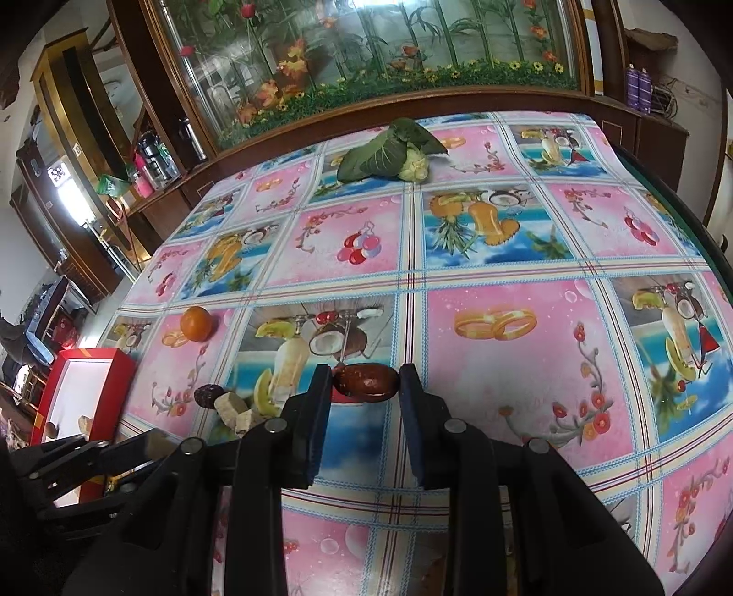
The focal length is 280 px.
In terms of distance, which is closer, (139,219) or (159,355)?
(159,355)

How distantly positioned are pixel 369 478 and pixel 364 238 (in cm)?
20.0

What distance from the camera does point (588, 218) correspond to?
0.646 feet

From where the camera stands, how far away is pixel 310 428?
78mm

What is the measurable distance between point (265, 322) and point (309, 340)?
4.9 centimetres

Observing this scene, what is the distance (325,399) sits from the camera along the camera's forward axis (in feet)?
0.326

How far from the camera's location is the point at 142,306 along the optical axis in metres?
0.314

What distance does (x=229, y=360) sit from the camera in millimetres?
204

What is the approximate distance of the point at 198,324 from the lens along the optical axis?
215 millimetres

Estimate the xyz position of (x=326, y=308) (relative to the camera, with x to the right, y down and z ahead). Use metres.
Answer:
(-0.027, 0.005, 0.210)

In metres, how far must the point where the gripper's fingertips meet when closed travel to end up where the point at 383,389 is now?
0.016

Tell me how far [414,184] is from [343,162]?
0.319 ft

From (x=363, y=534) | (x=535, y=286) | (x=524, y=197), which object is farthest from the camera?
(x=524, y=197)

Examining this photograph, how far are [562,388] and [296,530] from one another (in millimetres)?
164

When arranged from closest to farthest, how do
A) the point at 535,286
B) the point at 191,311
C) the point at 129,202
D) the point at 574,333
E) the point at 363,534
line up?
the point at 363,534
the point at 574,333
the point at 535,286
the point at 191,311
the point at 129,202

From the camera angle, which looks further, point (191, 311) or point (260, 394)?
point (191, 311)

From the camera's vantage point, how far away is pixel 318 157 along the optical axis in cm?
41.4

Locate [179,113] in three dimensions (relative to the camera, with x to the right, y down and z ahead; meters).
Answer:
(-1.020, -1.049, 1.054)

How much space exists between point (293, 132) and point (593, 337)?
1.256 meters

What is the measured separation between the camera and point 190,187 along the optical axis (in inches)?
46.29

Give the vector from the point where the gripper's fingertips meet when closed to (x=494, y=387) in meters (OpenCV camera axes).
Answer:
(0.070, 0.010, 0.008)

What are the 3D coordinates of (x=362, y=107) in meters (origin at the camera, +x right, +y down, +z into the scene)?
(-0.002, -0.768, 0.922)

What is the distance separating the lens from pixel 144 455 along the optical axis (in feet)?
0.374

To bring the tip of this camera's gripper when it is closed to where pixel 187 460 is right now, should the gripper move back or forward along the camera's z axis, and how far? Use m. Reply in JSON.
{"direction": "back", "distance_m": 0.071}

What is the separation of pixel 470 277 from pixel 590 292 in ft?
0.306

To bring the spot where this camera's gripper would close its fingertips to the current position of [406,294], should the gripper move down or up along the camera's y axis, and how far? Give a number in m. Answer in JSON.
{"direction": "up", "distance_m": 0.042}

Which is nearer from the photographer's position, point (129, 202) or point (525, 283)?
point (525, 283)
